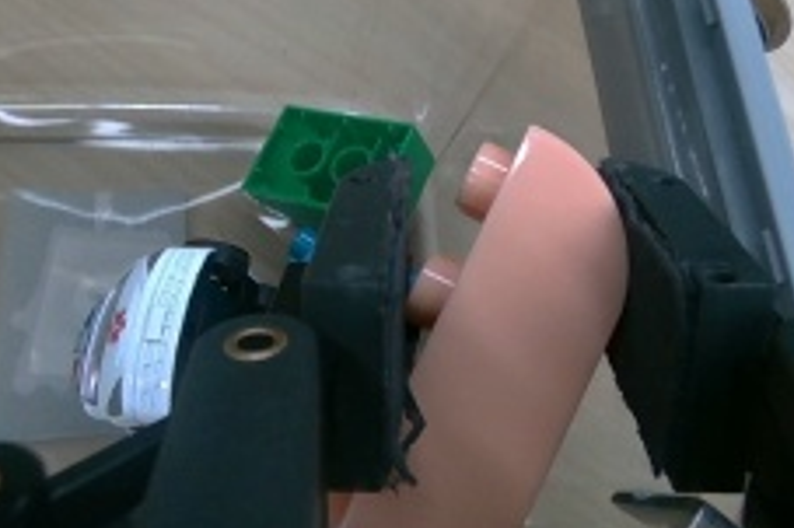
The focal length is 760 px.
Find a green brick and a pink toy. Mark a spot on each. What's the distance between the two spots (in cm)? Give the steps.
Green brick: pixel (323, 145), depth ≈ 22.9 cm
Pink toy: pixel (526, 319), depth ≈ 8.8 cm
Difference across the image ≈ 5.1 cm
Depth difference = 22.9 - 8.8 = 14.1 cm
Total distance = √(difference across the image² + depth difference²) = √(5.1² + 14.1²) = 15.0 cm
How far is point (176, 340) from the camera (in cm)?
14.8
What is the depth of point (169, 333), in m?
0.15
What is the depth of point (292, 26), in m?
0.27
